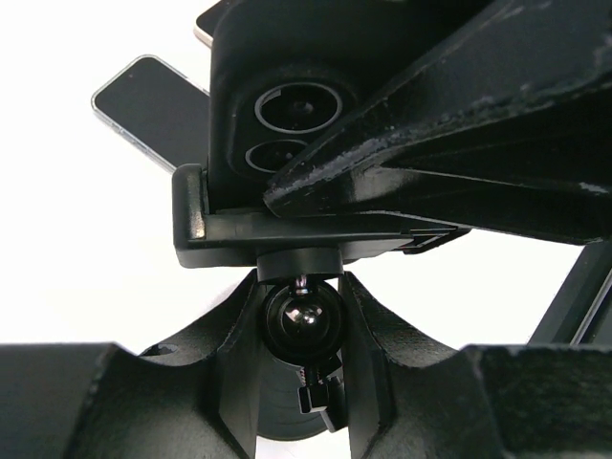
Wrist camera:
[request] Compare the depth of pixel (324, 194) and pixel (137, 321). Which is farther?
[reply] pixel (137, 321)
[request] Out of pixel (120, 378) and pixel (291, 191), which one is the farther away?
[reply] pixel (291, 191)
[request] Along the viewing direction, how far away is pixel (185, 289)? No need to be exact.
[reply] 11 inches
